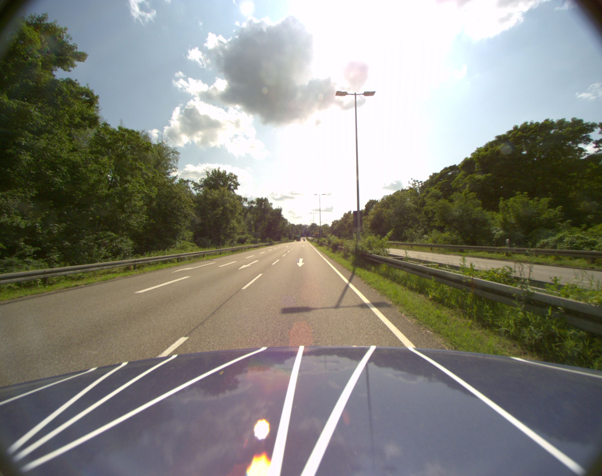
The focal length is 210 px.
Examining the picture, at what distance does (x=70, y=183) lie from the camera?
40.3ft

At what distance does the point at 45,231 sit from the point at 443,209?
30.4m

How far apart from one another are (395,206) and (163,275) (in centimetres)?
4536

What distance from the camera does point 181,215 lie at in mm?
20607

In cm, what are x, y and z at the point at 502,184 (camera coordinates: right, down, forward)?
(2636, -734, 2784)

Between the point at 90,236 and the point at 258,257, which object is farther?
the point at 258,257

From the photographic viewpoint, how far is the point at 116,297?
22.4 feet

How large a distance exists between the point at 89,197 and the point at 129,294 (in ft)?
32.3

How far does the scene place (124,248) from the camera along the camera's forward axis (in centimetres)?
1482

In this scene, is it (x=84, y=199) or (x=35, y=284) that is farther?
(x=84, y=199)

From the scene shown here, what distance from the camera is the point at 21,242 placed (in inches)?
389

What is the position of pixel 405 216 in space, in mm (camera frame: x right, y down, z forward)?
(23318, -5457, 47767)

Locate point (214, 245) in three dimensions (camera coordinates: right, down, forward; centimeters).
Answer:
(-1173, 66, 2843)

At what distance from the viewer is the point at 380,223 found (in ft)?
146

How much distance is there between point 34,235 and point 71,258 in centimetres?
210

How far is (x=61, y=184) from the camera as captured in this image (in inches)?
472

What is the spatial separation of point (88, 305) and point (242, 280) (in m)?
4.62

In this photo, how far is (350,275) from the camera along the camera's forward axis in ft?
29.3

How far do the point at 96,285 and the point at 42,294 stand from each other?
173 centimetres

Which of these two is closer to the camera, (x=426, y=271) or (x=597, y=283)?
(x=426, y=271)

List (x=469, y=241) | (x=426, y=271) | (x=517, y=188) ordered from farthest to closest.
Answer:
(x=517, y=188)
(x=469, y=241)
(x=426, y=271)

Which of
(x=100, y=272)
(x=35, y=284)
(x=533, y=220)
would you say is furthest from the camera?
(x=533, y=220)

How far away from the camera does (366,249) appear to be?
10106mm
